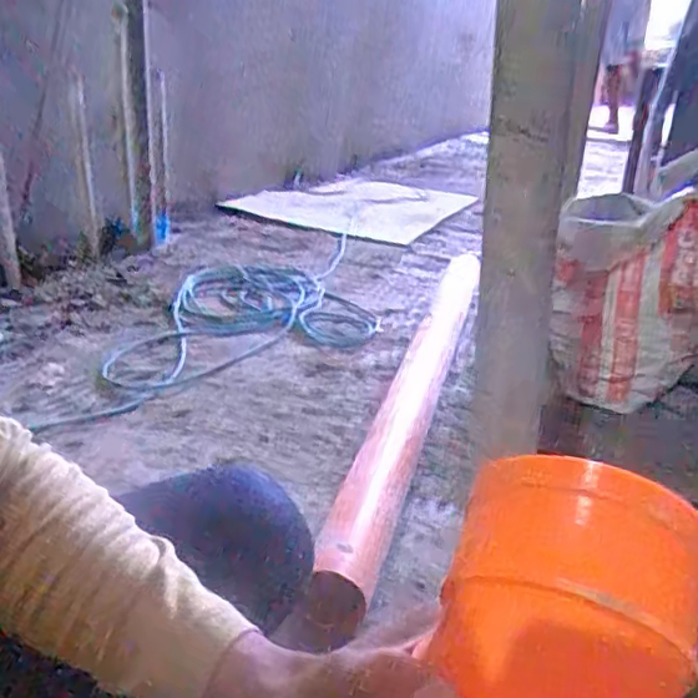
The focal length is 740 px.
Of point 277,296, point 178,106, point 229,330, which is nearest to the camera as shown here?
point 229,330

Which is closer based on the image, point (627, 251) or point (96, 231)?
point (627, 251)

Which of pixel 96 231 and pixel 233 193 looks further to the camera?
pixel 233 193

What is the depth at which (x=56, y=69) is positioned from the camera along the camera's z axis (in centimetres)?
203.5

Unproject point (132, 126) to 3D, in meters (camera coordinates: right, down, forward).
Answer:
(-0.667, -0.686, 2.270)

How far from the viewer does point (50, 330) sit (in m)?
1.638

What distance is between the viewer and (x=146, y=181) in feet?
7.646

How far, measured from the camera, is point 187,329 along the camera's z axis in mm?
1671

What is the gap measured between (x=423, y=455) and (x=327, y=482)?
16.0 centimetres

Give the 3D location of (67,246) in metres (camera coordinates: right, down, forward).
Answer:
(-0.805, -0.295, 2.110)

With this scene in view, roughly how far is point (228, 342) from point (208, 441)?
36.6 centimetres

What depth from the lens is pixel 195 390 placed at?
4.584ft

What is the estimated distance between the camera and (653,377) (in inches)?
52.19

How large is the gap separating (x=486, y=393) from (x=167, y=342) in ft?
2.367

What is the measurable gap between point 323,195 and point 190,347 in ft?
4.737

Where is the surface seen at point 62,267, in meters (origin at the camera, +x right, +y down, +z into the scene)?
(-0.794, -0.227, 2.043)

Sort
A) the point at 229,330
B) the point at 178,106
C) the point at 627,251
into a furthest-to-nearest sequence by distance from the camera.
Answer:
the point at 178,106 → the point at 229,330 → the point at 627,251

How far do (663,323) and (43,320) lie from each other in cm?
133.5

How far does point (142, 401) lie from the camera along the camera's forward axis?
4.370ft

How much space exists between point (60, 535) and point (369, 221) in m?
2.531

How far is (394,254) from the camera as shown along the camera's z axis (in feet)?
7.708

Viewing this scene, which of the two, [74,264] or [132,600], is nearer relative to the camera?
[132,600]

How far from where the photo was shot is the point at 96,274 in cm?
204.3
